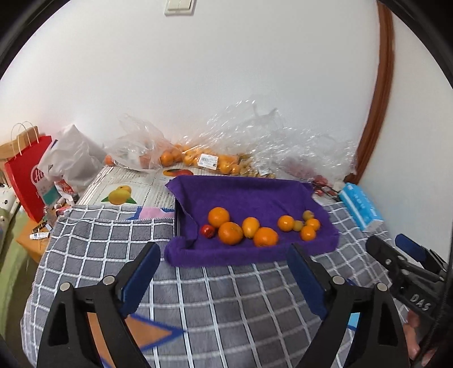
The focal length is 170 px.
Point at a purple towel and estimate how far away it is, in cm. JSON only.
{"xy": [255, 198], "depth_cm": 41.7}
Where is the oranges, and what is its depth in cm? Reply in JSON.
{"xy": [231, 233], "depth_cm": 28.3}
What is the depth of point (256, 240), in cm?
28.5
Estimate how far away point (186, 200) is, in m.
0.351
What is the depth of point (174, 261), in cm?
24.2
